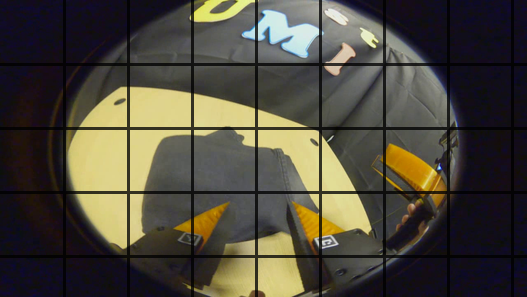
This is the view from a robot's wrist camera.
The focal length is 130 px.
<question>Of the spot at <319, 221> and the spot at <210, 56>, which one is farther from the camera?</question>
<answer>the spot at <210, 56></answer>
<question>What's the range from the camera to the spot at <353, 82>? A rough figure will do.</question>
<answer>around 0.52 metres</answer>
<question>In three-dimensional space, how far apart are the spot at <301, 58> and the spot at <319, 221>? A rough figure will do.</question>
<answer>around 0.66 metres</answer>
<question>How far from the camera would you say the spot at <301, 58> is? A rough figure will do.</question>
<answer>around 0.44 metres</answer>
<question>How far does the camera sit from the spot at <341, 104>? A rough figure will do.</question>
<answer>around 0.63 metres</answer>
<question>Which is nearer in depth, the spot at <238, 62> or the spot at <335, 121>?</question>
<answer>the spot at <238, 62></answer>
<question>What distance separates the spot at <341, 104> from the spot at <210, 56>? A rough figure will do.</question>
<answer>around 0.75 metres</answer>
